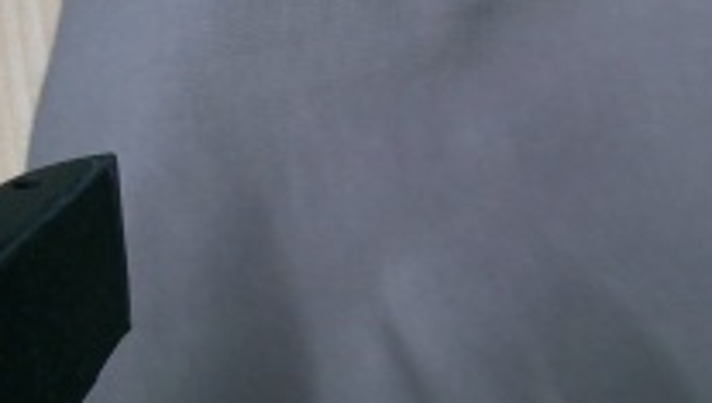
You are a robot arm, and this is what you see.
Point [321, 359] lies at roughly 0.125 metres from the camera.
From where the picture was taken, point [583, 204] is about 0.145 metres away.
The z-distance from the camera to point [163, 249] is 0.126 metres.
